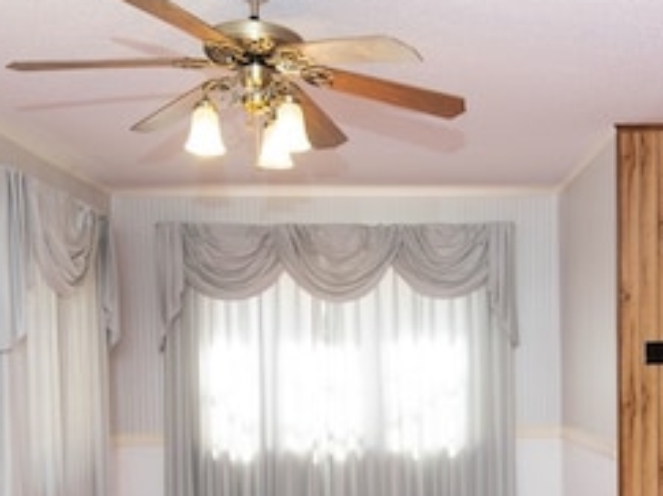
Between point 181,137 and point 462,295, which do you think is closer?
point 181,137

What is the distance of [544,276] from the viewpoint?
5.55m

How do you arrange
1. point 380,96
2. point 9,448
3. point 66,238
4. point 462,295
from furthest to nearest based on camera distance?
point 462,295, point 66,238, point 9,448, point 380,96

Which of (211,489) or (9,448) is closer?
(9,448)

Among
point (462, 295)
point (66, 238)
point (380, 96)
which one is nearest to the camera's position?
point (380, 96)

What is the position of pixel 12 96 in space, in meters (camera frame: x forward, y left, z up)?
(3.82, 1.33, 0.63)

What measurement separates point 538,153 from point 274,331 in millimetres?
2110

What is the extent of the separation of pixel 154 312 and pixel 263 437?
112 centimetres

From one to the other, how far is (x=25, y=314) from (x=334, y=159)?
1858 millimetres

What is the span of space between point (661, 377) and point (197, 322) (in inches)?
119

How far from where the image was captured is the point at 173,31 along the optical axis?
9.71ft

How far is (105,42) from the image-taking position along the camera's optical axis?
3123mm

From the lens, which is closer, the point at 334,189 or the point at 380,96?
the point at 380,96

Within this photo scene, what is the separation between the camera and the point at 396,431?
213 inches

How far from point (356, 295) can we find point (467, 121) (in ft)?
5.84

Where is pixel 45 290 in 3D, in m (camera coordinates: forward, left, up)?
(4.38, 1.41, -0.23)

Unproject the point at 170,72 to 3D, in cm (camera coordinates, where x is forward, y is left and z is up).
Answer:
(340, 60, 67)

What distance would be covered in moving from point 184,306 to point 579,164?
106 inches

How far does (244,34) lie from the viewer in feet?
7.25

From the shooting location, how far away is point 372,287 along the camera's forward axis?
5.46 meters

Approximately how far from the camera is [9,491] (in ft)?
12.7

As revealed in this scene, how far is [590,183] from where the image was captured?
15.2ft

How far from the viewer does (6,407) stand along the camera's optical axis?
391 cm
